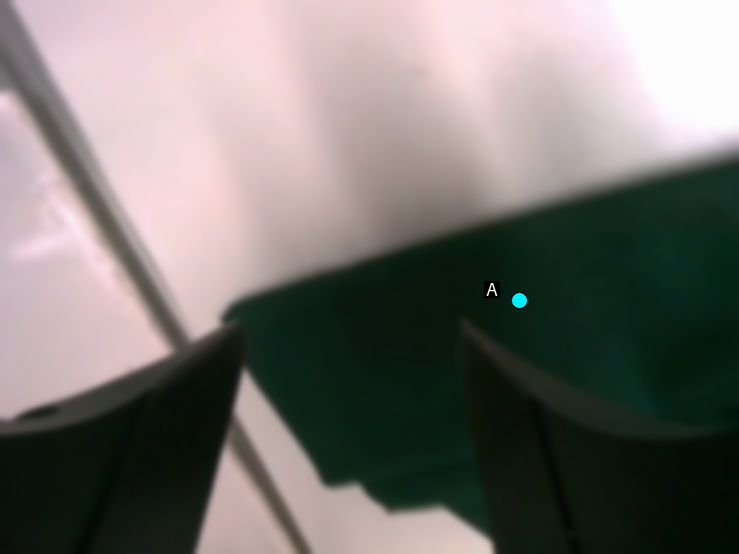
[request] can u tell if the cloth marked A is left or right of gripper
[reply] Pretty sure it's right.
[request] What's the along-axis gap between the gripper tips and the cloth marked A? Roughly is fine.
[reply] Roughly 5 cm ahead of the tips.
